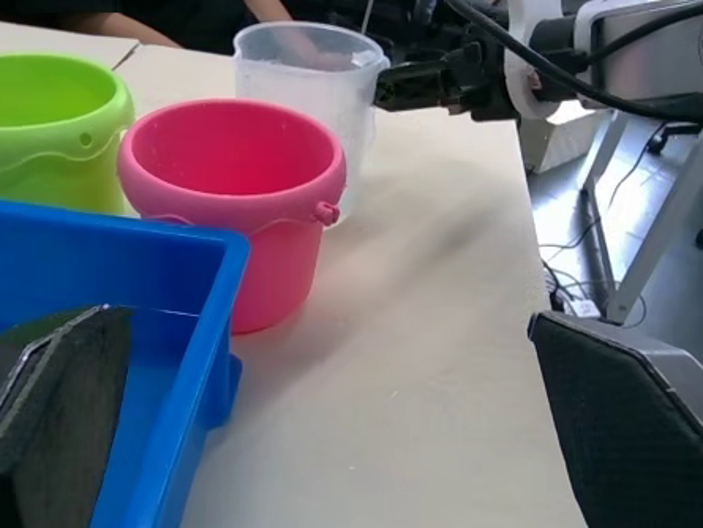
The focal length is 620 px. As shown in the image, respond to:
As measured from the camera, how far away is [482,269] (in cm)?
41.9

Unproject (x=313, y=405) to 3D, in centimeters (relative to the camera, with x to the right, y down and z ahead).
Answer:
(-1.9, 7.0, 30.2)

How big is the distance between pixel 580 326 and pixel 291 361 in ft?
0.821

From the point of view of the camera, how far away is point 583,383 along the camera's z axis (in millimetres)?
83

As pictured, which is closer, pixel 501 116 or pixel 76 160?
pixel 76 160

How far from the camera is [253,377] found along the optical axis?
311 mm

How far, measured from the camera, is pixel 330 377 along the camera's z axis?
320mm

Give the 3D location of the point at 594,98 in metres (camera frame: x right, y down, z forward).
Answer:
(0.137, -0.093, 0.359)

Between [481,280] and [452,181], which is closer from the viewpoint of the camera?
[481,280]

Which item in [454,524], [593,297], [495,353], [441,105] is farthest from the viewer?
[593,297]

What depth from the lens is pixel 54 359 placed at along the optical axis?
0.067 meters

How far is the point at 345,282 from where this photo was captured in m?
0.388

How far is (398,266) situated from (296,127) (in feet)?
0.374

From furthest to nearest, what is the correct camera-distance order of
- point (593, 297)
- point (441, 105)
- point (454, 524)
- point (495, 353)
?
point (593, 297)
point (441, 105)
point (495, 353)
point (454, 524)

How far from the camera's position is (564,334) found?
89mm

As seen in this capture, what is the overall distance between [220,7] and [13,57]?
64.0 centimetres

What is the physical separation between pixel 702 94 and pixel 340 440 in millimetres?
258

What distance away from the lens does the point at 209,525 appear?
241mm

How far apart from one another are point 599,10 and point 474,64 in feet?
0.260

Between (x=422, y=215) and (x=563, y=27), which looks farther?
(x=422, y=215)

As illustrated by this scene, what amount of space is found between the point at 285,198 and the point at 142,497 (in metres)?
0.152

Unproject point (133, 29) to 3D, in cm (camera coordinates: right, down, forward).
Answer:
(-30.3, -32.5, 85.4)

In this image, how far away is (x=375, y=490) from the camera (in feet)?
0.874
